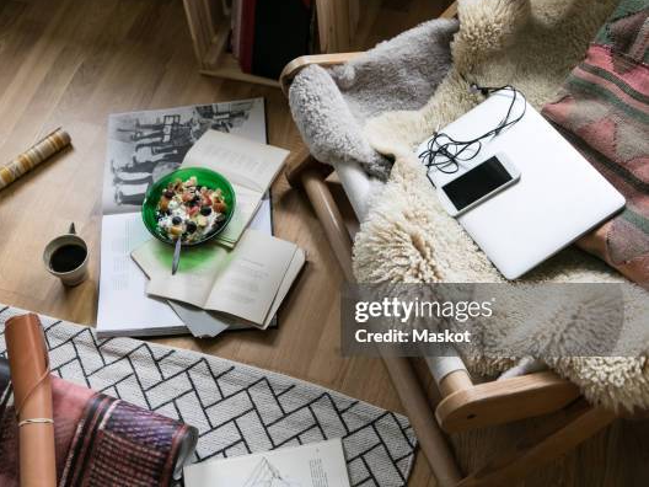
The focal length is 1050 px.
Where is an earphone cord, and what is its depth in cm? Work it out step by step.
Location: (471, 148)
Opposite edges: (427, 169), (523, 94)
Apparent span = sqrt((523 - 427)^2 + (169 - 94)^2) = 122 px
Real span ≈ 22.7 cm
Depth = focal length * real span / apparent span = 1050 * 22.7 / 122 = 195.4 cm
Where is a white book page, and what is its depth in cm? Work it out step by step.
Location: (127, 282)
Opposite edges: (113, 214), (137, 333)
Apparent span = sqrt((137 - 113)^2 + (333 - 214)^2) = 121 px
Real span ≈ 26.1 cm
Depth = focal length * real span / apparent span = 1050 * 26.1 / 121 = 226.5 cm
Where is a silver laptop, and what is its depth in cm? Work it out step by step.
Location: (535, 193)
Opposite edges: (473, 110), (567, 245)
Apparent span = sqrt((567 - 473)^2 + (245 - 110)^2) = 165 px
Real span ≈ 29.2 cm
Depth = focal length * real span / apparent span = 1050 * 29.2 / 165 = 185.8 cm
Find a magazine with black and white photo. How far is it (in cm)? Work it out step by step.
Location: (125, 197)
Opposite edges: (106, 335), (189, 106)
Apparent span = sqrt((189 - 106)^2 + (335 - 106)^2) = 244 px
Real span ≈ 55.5 cm
Depth = focal length * real span / apparent span = 1050 * 55.5 / 244 = 238.8 cm
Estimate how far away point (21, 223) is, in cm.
238.2
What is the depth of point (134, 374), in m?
2.18
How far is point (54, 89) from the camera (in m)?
2.58
